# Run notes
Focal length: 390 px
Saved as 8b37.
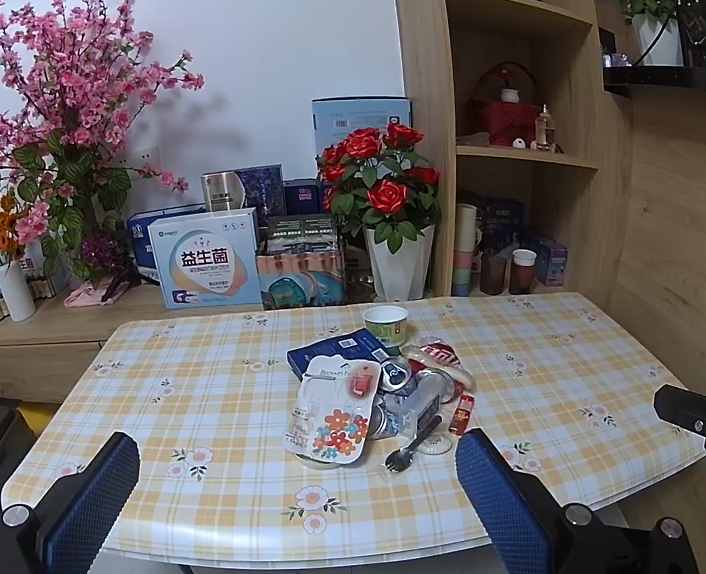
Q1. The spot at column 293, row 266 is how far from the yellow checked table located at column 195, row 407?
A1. Roughly 406 mm in a straight line.

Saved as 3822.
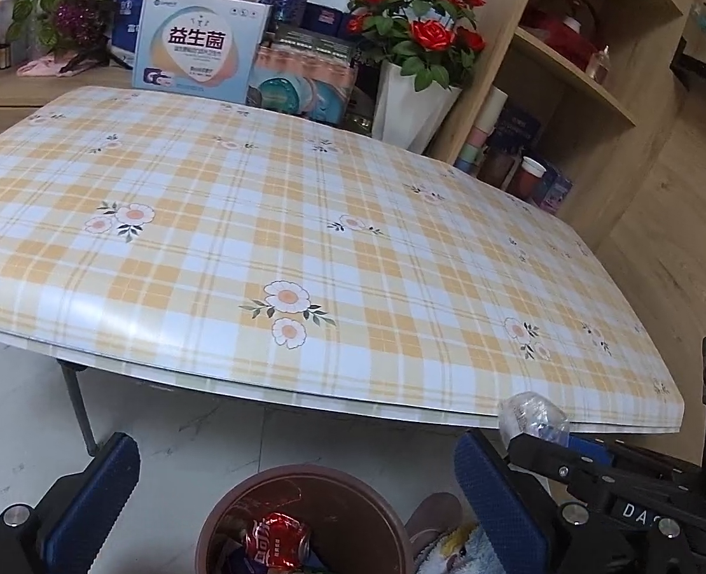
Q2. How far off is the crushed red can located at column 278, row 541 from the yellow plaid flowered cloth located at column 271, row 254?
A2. It's about 437 mm.

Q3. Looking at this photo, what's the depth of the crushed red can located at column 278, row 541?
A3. The crushed red can located at column 278, row 541 sits about 495 mm away.

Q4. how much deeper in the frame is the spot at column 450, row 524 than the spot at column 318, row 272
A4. Depth difference is 305 mm.

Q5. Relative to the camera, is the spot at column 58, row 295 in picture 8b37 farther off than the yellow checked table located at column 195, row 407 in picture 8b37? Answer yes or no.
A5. yes

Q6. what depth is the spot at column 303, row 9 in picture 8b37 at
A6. Maybe 943 mm.

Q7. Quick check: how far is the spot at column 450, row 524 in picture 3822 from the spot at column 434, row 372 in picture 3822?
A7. About 544 mm, straight-line.

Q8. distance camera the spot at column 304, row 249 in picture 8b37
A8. Approximately 933 mm.

